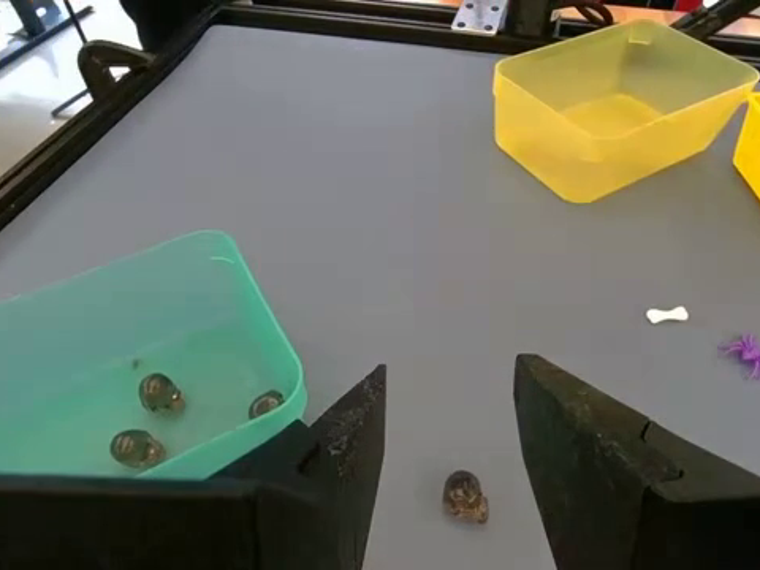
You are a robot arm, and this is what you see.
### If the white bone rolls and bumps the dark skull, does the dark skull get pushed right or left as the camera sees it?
left

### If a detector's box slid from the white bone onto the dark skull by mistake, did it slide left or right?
left

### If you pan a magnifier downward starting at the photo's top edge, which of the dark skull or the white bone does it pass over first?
the white bone

